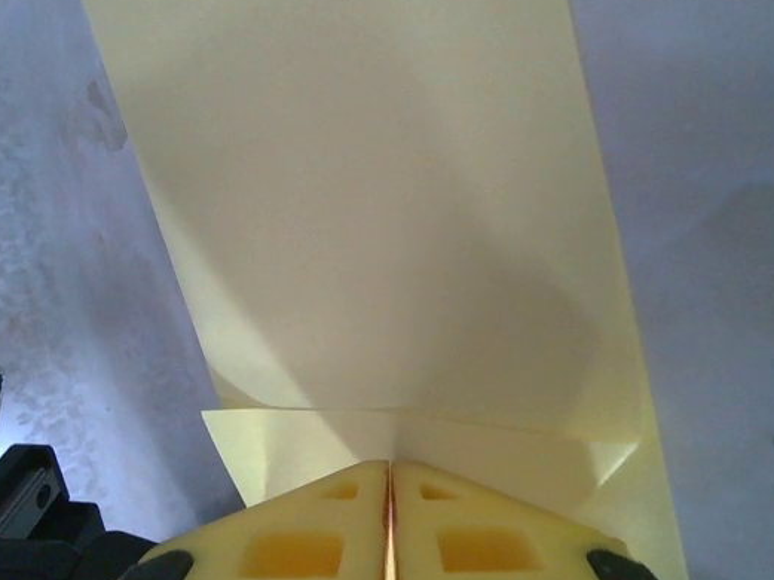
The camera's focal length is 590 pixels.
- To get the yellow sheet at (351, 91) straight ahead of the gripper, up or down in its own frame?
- up
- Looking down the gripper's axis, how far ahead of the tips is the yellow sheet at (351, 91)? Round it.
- about 2 cm
